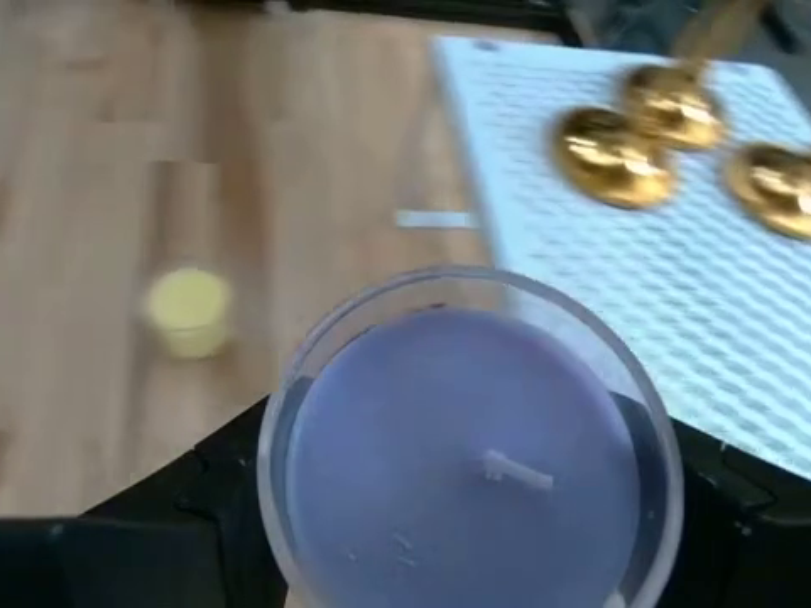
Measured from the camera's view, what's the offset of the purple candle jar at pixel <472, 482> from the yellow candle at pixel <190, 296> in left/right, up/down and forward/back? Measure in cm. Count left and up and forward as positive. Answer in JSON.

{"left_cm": -12.9, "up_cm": -2.9, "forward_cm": -24.7}

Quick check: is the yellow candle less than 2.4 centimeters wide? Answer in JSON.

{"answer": false}

